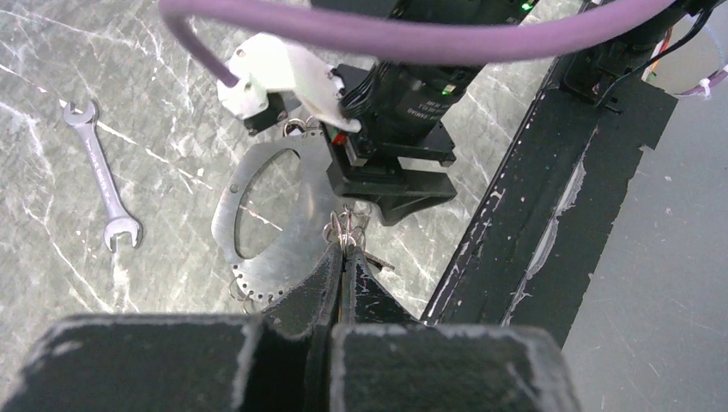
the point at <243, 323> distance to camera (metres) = 0.035
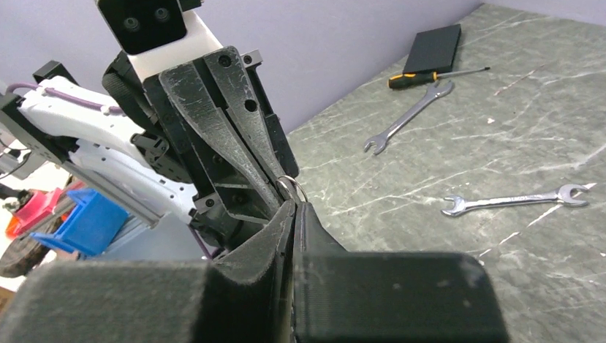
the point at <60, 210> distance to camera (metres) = 0.961
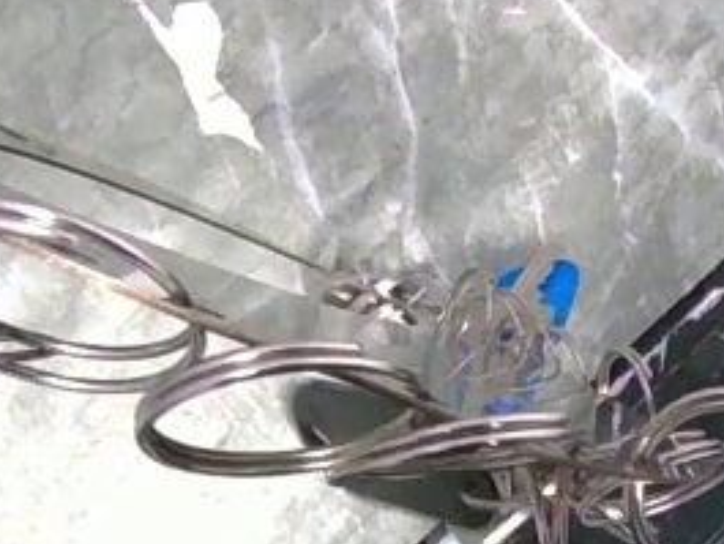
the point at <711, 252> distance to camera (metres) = 0.321
